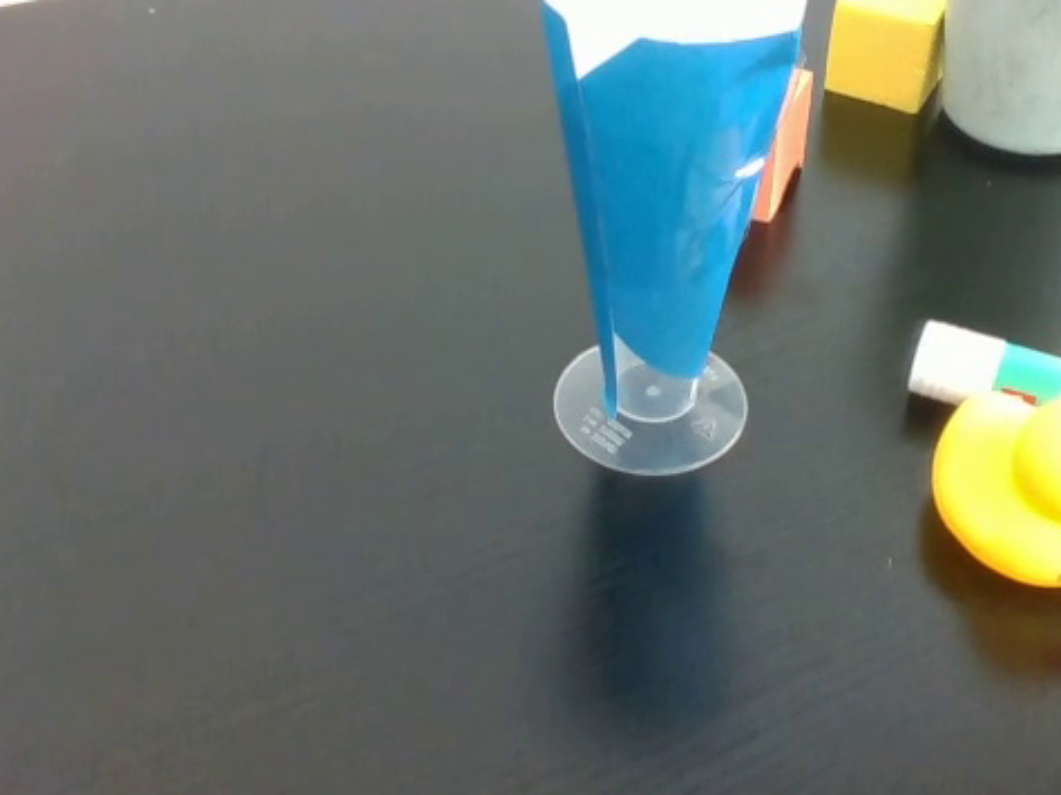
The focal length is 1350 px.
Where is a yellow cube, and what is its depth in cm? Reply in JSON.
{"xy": [885, 50], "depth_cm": 48.5}
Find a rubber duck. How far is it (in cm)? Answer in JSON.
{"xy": [1037, 485], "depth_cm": 31.9}
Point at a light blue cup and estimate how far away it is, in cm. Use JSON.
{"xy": [671, 16], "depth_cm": 27.2}
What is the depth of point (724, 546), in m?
0.336
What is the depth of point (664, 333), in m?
0.337
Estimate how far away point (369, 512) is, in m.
0.338
